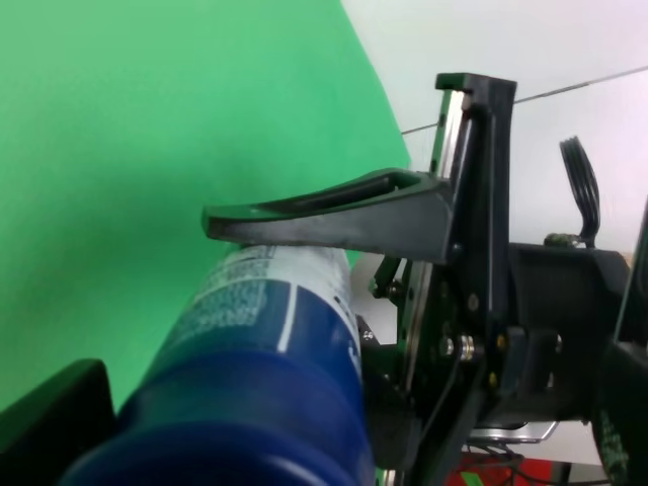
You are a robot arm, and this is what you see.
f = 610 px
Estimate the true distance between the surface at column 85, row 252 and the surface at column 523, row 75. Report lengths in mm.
424 millimeters.
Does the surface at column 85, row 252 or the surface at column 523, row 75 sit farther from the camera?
The surface at column 523, row 75.
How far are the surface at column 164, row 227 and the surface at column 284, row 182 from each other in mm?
122 millimeters.
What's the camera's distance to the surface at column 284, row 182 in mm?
519 millimeters.
